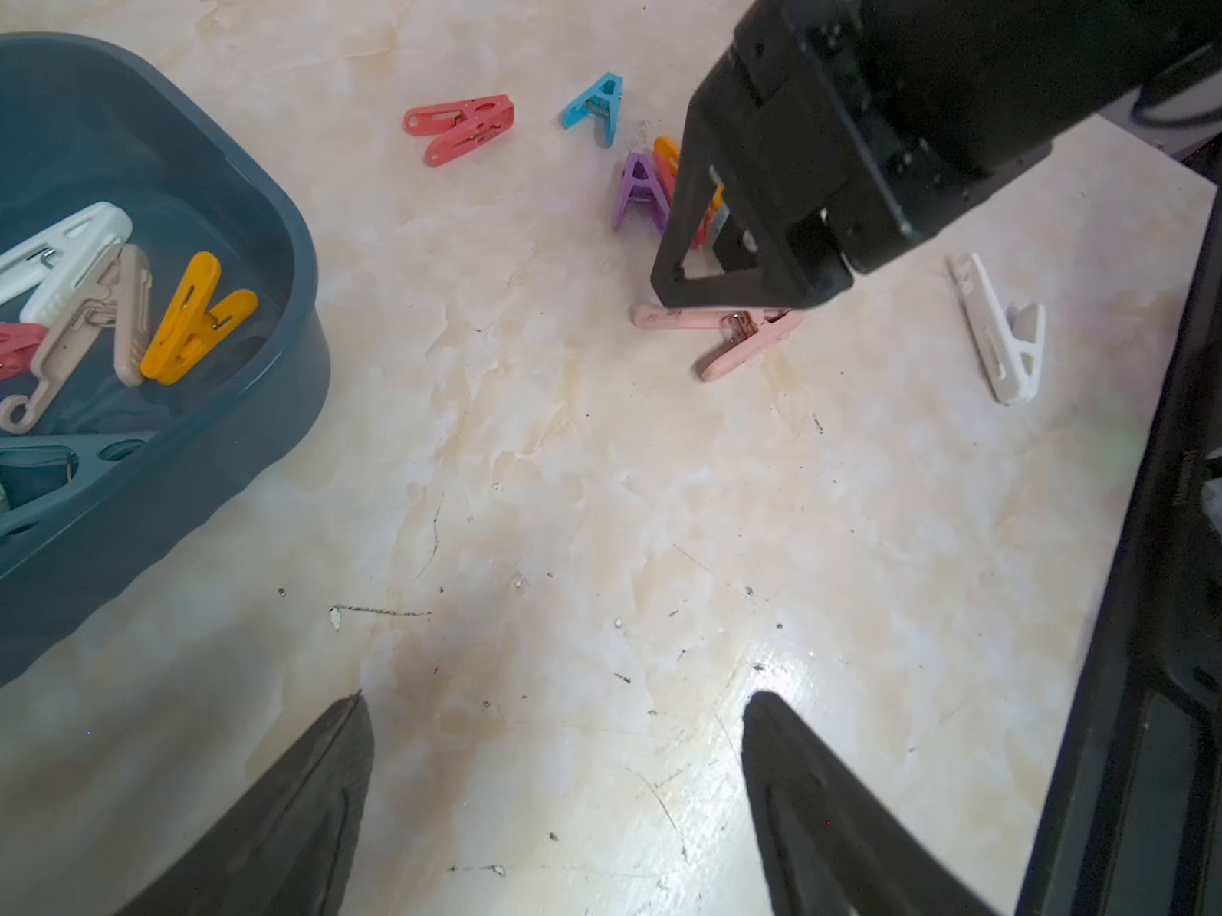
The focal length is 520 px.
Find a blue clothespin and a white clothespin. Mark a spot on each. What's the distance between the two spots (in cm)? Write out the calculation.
Blue clothespin: at (597, 103), depth: about 28.9 cm
White clothespin: at (1011, 339), depth: about 25.1 cm
Offset in the image plane: about 23.8 cm
Depth offset = 28.9 - 25.1 = 3.8 cm
Distance = sqrt(offset in the image plane^2 + depth offset^2) = sqrt(23.8^2 + 3.8^2) = 24.1 cm
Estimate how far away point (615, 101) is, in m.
0.286
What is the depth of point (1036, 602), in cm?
21.7
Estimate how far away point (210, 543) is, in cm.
18.5
